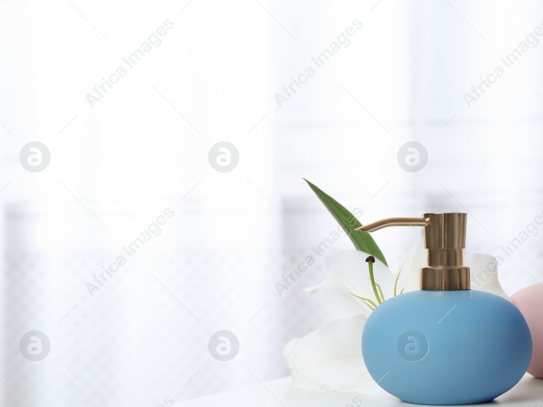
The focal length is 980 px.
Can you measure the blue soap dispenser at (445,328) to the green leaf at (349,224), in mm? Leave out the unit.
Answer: 153
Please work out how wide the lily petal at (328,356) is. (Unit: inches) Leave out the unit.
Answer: 1.9
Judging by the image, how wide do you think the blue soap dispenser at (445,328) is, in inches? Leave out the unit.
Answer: 4.3
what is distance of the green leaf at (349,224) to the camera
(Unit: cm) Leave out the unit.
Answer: 76.7
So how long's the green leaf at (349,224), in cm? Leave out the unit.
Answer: 9.4
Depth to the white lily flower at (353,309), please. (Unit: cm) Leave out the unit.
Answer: 76.0
